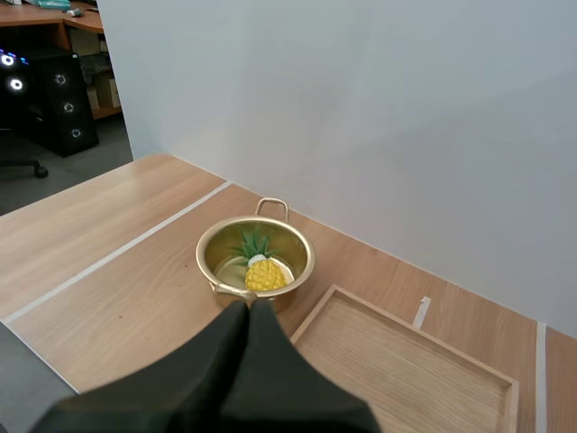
the tray near column 398, row 370 z-depth (centimetres) = 43.7
depth to the pot near column 201, row 257 (centimetres) = 46.8
point column 192, row 330 depth value (centimetres) = 45.9
distance from camera to point column 478, row 353 (centimetres) = 47.9
point column 84, row 311 camera depth (centimetres) = 46.4
point column 107, row 24 observed depth (centimetres) = 71.7
depth to point column 510, row 387 (centimetres) = 42.1
depth reading for point column 96, row 130 (centimetres) = 215.3
